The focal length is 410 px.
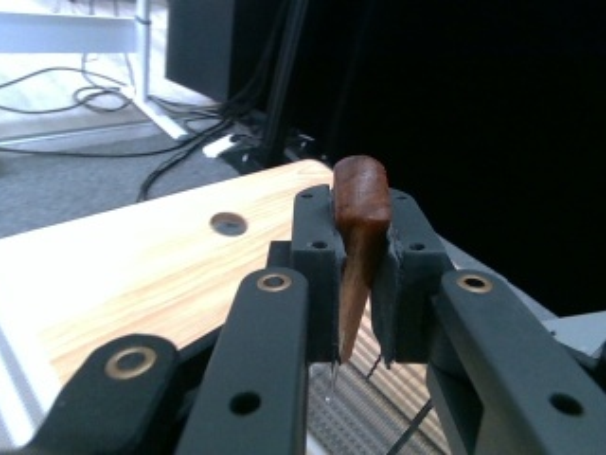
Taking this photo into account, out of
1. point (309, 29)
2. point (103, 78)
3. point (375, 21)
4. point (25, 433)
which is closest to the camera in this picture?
point (25, 433)

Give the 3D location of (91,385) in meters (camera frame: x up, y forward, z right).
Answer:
(-0.021, 0.056, -0.028)

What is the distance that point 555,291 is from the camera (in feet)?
3.531

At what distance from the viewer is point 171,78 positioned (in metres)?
2.155

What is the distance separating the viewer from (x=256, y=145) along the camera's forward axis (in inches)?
80.77

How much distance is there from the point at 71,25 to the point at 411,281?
237.7 cm

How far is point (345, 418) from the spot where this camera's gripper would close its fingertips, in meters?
0.312

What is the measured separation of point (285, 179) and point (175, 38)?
66.08 inches

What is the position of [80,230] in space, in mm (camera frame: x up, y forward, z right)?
(-3, 480, -254)

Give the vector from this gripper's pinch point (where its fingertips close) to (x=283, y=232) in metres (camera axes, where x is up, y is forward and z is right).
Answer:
(0.000, 0.458, -0.043)

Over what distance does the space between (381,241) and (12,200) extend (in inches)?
64.18

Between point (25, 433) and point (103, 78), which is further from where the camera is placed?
point (103, 78)

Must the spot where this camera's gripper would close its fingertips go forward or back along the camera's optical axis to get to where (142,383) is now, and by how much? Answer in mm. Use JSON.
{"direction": "back", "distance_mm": 56}

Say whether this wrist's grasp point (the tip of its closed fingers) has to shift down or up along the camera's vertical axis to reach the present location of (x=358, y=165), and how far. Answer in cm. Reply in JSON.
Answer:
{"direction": "up", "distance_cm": 2.2}

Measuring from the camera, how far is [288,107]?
1770 millimetres

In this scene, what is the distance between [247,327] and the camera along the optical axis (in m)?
0.065

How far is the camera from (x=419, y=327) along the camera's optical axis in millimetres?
86

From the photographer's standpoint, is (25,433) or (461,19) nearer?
(25,433)

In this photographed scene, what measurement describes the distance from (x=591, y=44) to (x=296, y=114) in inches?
46.41

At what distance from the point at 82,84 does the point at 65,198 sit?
0.963m

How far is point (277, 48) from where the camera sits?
1817mm

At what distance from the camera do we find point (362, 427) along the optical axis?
370mm

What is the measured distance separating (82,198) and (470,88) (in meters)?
1.322

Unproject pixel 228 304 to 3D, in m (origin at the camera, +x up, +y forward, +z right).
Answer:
(-0.083, 0.451, -0.081)

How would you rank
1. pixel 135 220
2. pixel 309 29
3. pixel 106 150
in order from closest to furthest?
pixel 135 220
pixel 309 29
pixel 106 150

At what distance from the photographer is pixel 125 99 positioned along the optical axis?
2116mm
